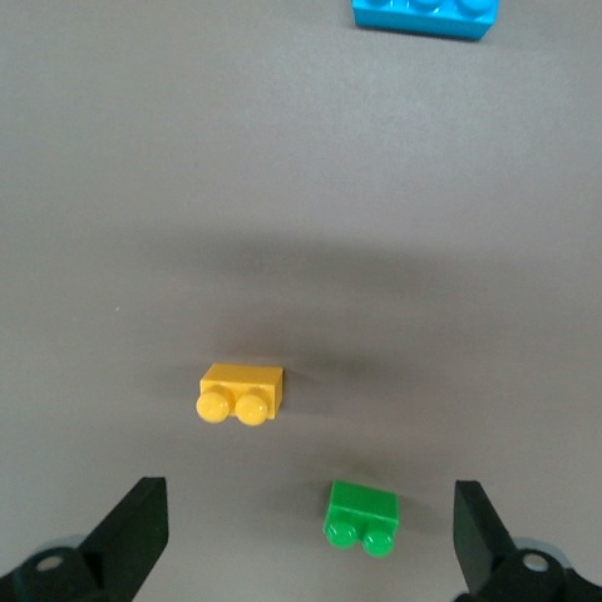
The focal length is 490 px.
Which way and how far, horizontally and vertically, to line the fingers up with the blue brick at pixel (469,19), in inches? Answer in JSON. Positive means left and down.
=> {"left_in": -3.7, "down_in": -9.3}
How far off are the gripper fingertips from the block at pixel (243,391), in inches? Answer in JSON.
=> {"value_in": 9.6}
What's the approach distance from the fingertips to the blue brick at pixel (469,19), in inches? Answer in JSON.
=> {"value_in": 6.9}
